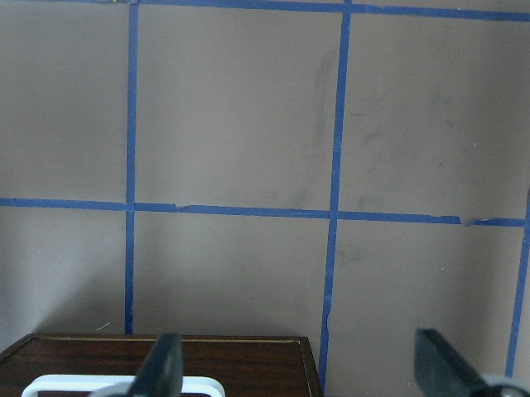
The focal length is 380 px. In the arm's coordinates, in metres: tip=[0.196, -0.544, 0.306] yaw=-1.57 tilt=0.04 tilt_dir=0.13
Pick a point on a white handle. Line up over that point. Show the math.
White handle: at (201, 385)
Going straight down, the gripper lands at: (278, 232)
Error right in the picture ≈ -0.068 m
Error up in the picture ≈ -0.101 m
Picture right, in the arm's axes = (cos(yaw), sin(yaw)) = (cos(-1.57), sin(-1.57)) = (0.001, -1.000)
Picture up, in the arm's axes = (-sin(yaw), cos(yaw)) = (1.000, 0.001)
Move = error right × picture right + error up × picture up = -0.068 × (0.001, -1.000) + (-0.101) × (1.000, 0.001) = (-0.101, 0.068) m
Goal = tip + move = (0.196, -0.544) + (-0.101, 0.068) = (0.095, -0.476) m
Length of the move = √((-0.101)² + 0.068²) = 0.122 m
Lined up before moving (within 0.02 m)? 0.122 ≥ 0.02, so no
